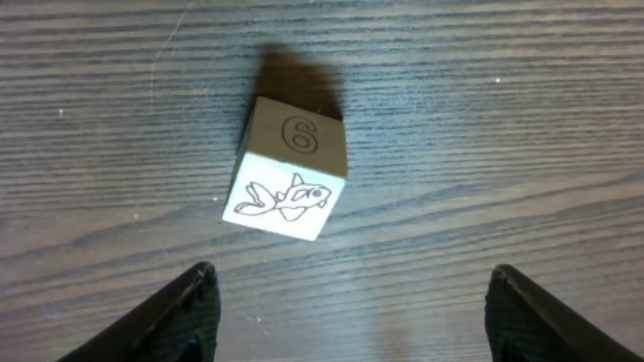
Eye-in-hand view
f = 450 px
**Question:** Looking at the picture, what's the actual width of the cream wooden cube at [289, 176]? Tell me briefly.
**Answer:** Around 32 millimetres across.

